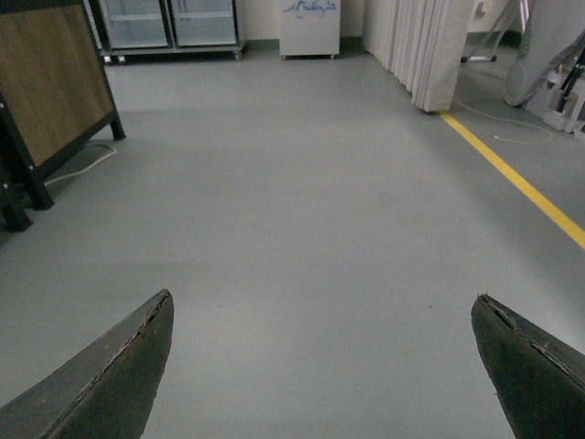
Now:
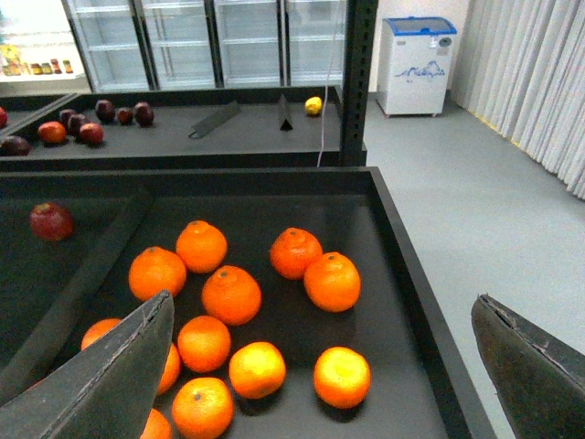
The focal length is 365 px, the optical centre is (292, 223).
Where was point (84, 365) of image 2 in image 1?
on the gripper
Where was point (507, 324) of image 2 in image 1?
on the gripper
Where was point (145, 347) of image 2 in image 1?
on the gripper
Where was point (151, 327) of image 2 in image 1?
on the gripper
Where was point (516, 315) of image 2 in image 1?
on the gripper
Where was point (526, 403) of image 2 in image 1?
on the gripper
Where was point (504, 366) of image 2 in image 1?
on the gripper
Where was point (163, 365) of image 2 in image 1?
on the gripper
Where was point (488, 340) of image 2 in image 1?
on the gripper
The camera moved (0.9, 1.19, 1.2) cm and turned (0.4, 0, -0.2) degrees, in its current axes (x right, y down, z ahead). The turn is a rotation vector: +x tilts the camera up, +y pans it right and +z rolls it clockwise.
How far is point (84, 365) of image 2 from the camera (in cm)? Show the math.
In image 1: it moves with the camera, so can't triangulate
Depth by eye: about 7.0 cm
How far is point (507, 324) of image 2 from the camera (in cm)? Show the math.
In image 1: it moves with the camera, so can't triangulate
Depth by eye: about 8.5 cm
